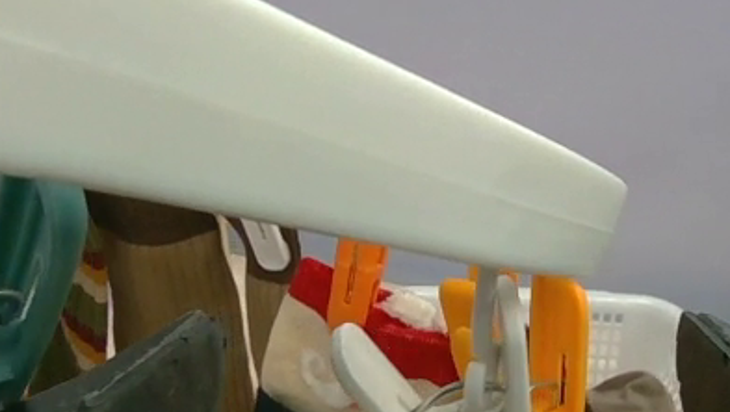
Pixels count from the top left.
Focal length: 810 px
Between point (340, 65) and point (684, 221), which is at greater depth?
point (684, 221)
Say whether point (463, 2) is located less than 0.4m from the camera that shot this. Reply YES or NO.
NO
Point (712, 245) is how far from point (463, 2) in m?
0.370m
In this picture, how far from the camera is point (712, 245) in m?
0.830m
